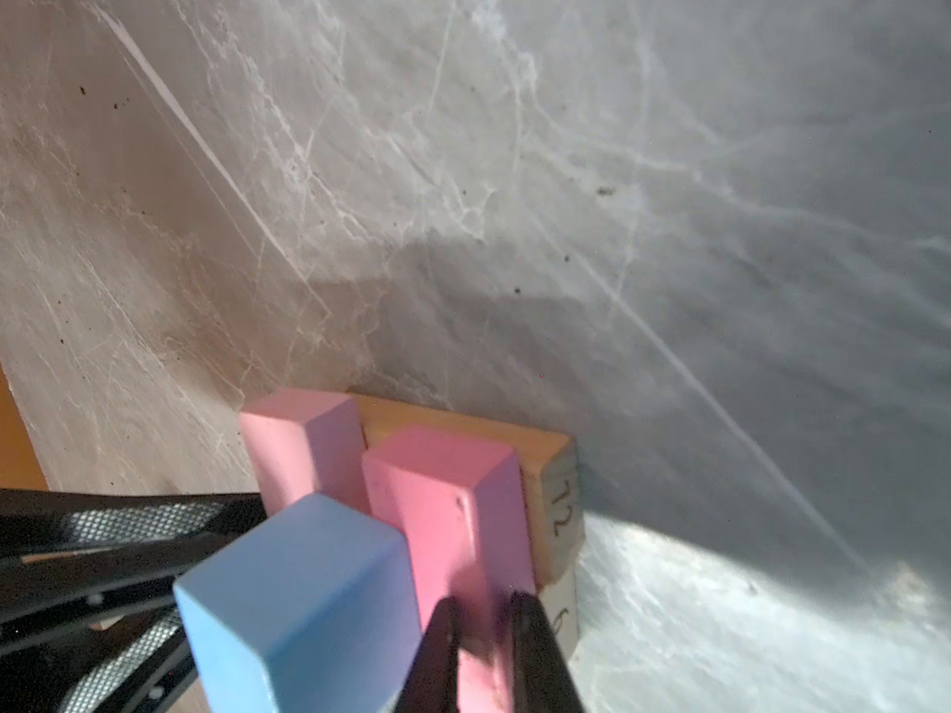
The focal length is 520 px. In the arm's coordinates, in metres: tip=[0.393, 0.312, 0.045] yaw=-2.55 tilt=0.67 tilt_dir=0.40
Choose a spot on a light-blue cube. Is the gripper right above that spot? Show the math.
Light-blue cube: at (298, 605)
Going straight down, the gripper lands at: (482, 623)
Offset right in the picture ≈ -0.020 m
Offset up in the picture ≈ 0.012 m
Picture right, in the arm's axes = (cos(yaw), sin(yaw)) = (cos(-2.55), sin(-2.55)) = (-0.830, -0.558)
Picture up, in the arm's axes = (-sin(yaw), cos(yaw)) = (0.558, -0.830)
Move = offset right · picture right + offset up · picture up = -0.020 · (-0.830, -0.558) + 0.012 · (0.558, -0.830) = (0.023, 0.001) m
Goal = tip + move = (0.393, 0.312) + (0.023, 0.001) = (0.416, 0.313) m
Length of the move = √(0.023² + 0.001²) = 0.023 m
Lined up (within 0.02 m)? 0.023 ≥ 0.02, so no
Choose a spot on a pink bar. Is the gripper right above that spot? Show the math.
Pink bar: at (302, 427)
Going straight down, the gripper lands at: (482, 623)
Offset right in the picture ≈ -0.047 m
Offset up in the picture ≈ 0.024 m
Picture right, in the arm's axes = (cos(yaw), sin(yaw)) = (cos(-2.55), sin(-2.55)) = (-0.830, -0.558)
Picture up, in the arm's axes = (-sin(yaw), cos(yaw)) = (0.558, -0.830)
Move = offset right · picture right + offset up · picture up = -0.047 · (-0.830, -0.558) + 0.024 · (0.558, -0.830) = (0.052, 0.006) m
Goal = tip + move = (0.393, 0.312) + (0.052, 0.006) = (0.445, 0.318) m
Length of the move = √(0.052² + 0.006²) = 0.052 m
Lined up (within 0.02 m)? 0.052 ≥ 0.02, so no
